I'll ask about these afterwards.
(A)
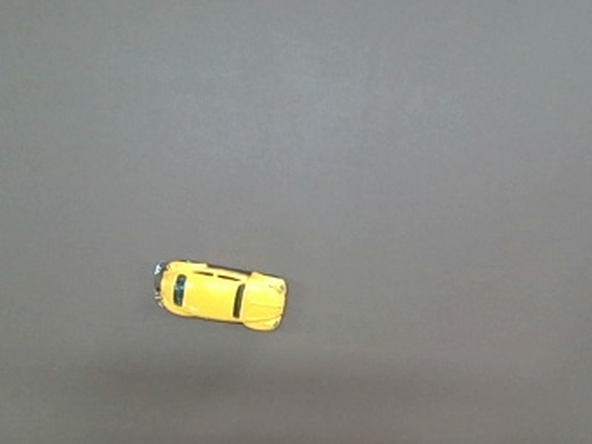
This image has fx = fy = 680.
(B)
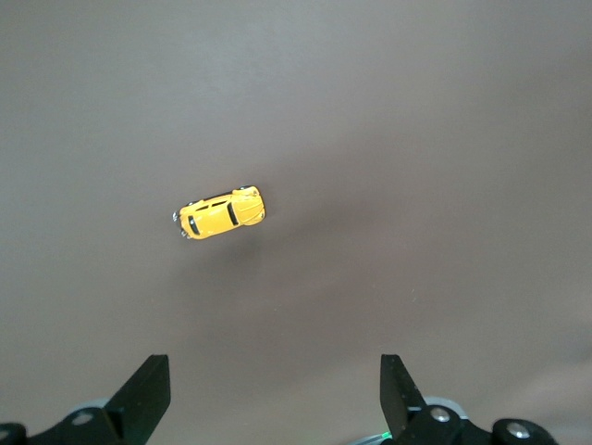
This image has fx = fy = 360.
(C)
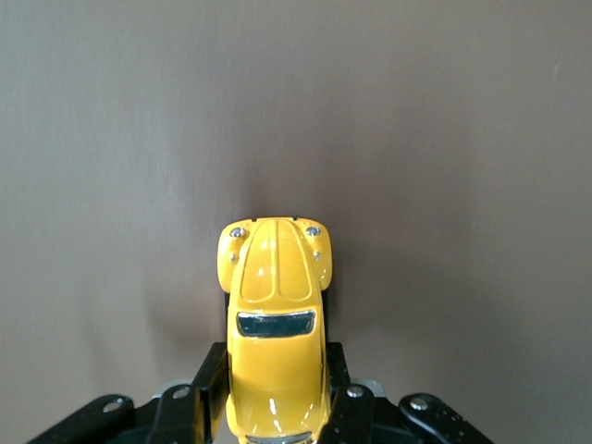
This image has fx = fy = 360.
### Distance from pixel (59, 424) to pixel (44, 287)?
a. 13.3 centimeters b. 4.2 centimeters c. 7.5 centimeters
c. 7.5 centimeters

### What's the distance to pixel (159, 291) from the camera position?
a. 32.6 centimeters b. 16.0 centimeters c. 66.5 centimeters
b. 16.0 centimeters

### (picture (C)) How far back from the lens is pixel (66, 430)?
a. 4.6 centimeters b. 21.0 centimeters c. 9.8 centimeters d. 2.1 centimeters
c. 9.8 centimeters

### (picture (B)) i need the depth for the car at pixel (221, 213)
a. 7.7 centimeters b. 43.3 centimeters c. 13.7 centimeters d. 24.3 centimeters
b. 43.3 centimeters

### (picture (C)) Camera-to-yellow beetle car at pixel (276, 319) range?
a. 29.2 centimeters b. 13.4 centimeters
b. 13.4 centimeters

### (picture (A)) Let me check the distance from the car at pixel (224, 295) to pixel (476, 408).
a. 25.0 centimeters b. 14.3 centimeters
a. 25.0 centimeters

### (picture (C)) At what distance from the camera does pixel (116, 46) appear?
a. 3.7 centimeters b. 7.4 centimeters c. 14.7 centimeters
c. 14.7 centimeters

